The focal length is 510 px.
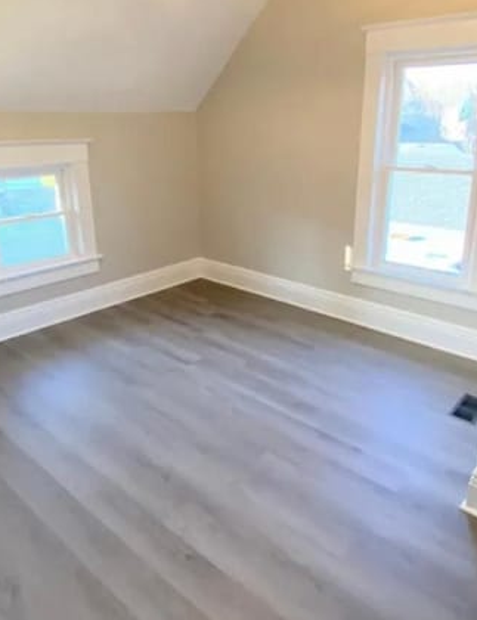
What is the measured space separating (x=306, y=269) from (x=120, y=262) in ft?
4.69

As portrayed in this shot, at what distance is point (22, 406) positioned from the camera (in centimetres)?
261

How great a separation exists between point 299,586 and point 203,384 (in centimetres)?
126

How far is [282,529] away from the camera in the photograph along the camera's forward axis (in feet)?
6.33

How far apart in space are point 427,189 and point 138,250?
2.18m

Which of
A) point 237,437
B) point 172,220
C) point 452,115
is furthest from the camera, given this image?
point 172,220

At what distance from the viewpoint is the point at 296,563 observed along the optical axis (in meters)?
1.80

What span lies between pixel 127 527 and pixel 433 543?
1069 mm

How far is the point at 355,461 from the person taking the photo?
89.1 inches

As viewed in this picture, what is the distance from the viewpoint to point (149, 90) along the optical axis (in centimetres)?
352

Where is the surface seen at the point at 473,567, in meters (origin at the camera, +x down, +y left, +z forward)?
(0.82, -0.76, 1.80)

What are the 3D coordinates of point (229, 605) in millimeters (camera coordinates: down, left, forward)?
(877, 31, 1650)

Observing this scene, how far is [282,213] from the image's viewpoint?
3760 mm

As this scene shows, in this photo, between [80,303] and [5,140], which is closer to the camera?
[5,140]

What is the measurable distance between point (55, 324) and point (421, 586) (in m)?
2.74

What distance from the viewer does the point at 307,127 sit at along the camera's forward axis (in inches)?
134

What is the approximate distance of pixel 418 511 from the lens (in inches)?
79.4

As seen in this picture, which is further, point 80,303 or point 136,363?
point 80,303

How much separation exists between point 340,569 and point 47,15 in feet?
9.26

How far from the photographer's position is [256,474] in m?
2.18

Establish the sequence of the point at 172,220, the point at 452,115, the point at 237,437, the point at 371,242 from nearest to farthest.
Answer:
the point at 237,437
the point at 452,115
the point at 371,242
the point at 172,220

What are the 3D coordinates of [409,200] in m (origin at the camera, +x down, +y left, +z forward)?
(-0.71, -1.07, 3.16)

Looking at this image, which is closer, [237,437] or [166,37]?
[237,437]
